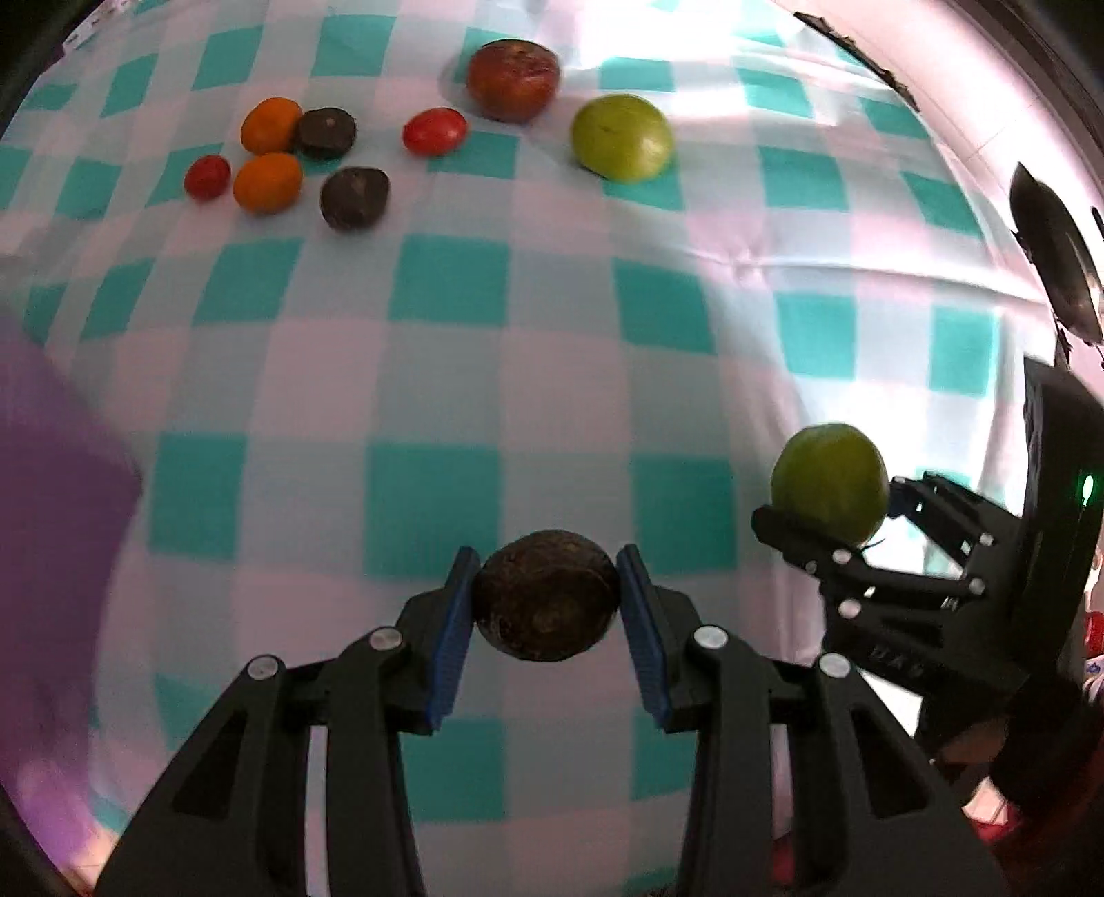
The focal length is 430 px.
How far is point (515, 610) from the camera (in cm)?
9.7
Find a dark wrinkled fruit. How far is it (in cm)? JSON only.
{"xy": [546, 596], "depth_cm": 9.8}
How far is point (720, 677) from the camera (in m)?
0.061
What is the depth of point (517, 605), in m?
0.097
